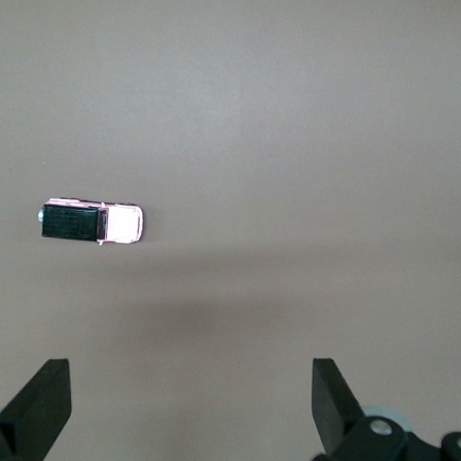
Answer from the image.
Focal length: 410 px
Input: Do we move right or left to line up with the pink jeep toy at column 92, row 224?
Output: left
Input: Along the approach vector, what's the offset from the TCP to the pink jeep toy at column 92, row 224?
Output: 36.3 centimetres
